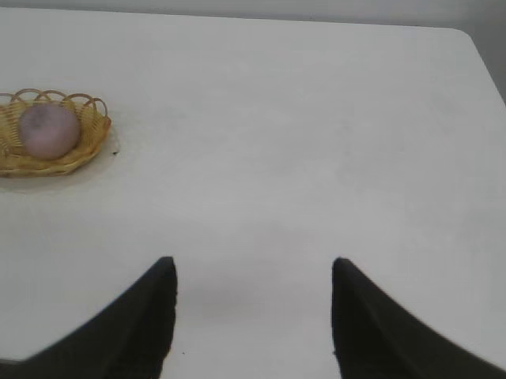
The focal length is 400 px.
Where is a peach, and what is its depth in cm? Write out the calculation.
Position in the image: (50, 130)
Edge pixels: (49, 103), (49, 159)
Apparent size = 159 - 103 = 56 px
Actual size ≈ 6.5 cm
Distance = focal length × actual size / apparent size = 400 × 6.5 / 56 = 46.4 cm
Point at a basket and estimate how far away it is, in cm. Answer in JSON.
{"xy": [93, 130], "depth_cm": 47.0}
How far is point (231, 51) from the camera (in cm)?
62.0
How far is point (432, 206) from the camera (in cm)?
42.3
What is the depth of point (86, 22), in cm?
68.2
